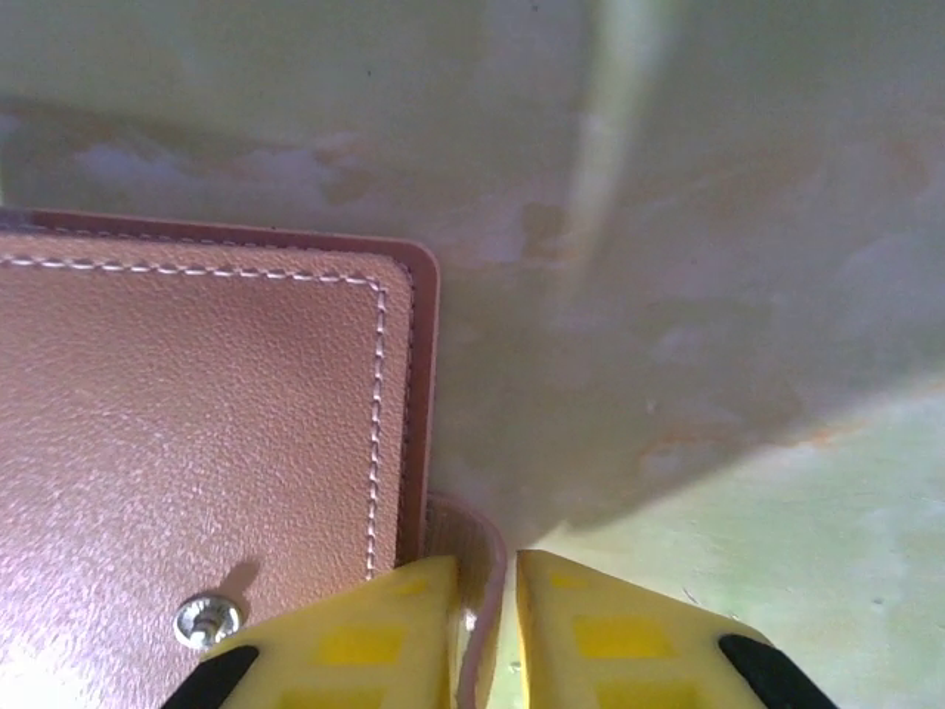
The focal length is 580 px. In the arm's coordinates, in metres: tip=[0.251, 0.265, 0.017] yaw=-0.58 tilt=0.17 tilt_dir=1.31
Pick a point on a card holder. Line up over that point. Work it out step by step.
Card holder: pixel (194, 445)
Where the gripper would land: (487, 580)
Offset right in the image ≈ -0.041 m
Offset up in the image ≈ 0.027 m
Image right, in the arm's axes = (cos(yaw), sin(yaw)) = (cos(-0.58), sin(-0.58)) = (0.836, -0.548)
Image up, in the arm's axes = (-sin(yaw), cos(yaw)) = (0.548, 0.836)
Move = offset right · image right + offset up · image up = -0.041 · (0.836, -0.548) + 0.027 · (0.548, 0.836) = (-0.019, 0.045) m
Target = tip + move = (0.251, 0.265) + (-0.019, 0.045) = (0.232, 0.310) m
Distance to move = √((-0.019)² + 0.045²) = 0.049 m
Lined up before the move (within 0.02 m)? 0.049 ≥ 0.02, so no
